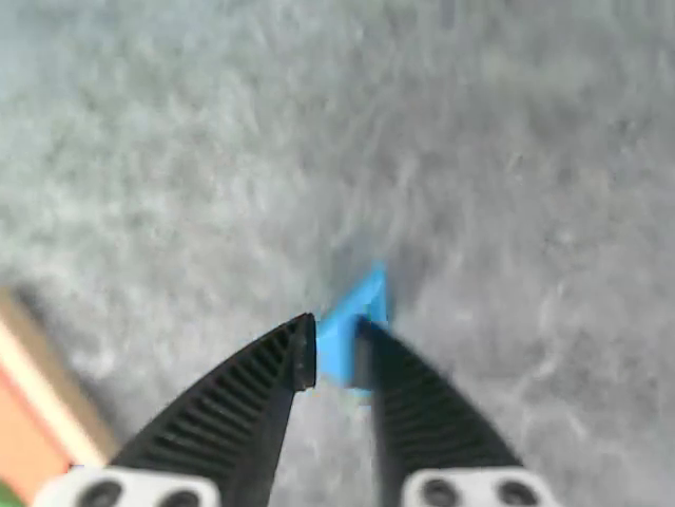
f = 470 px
> Depth reading at the spot at [288, 112]?
117 mm
> What is the depth value of the small blue triangle at [361, 300]?
131 mm
> What's the distance to the spot at [233, 121] from the camera position?
118 mm
> Estimate how far from the lens the spot at [536, 300] is.
135 mm
